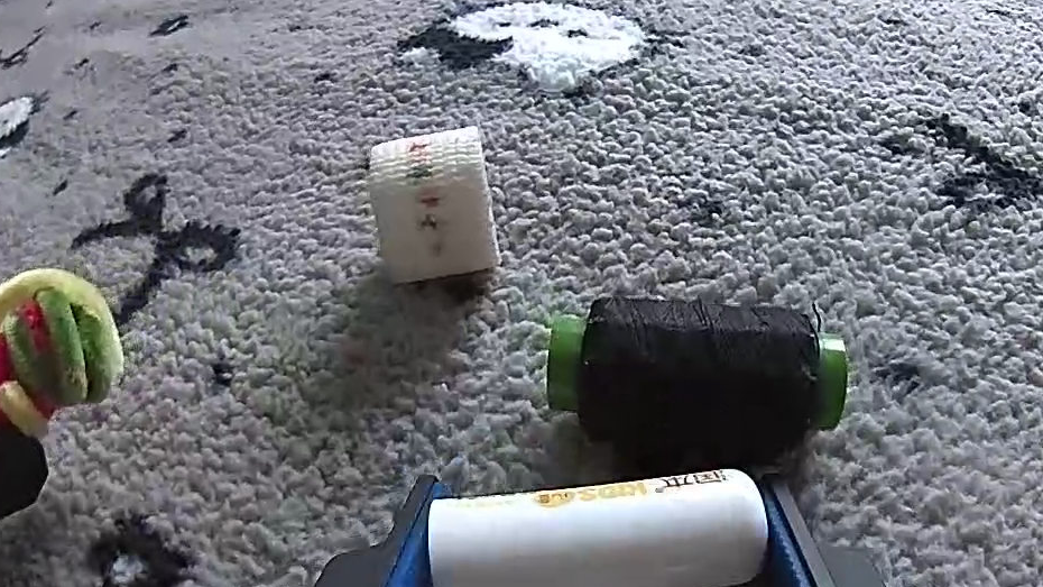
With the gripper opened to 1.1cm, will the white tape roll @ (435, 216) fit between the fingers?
nope

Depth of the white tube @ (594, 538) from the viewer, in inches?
4.0in

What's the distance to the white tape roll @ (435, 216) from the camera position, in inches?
5.7in

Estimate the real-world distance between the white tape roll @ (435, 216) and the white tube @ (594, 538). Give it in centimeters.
7.8cm

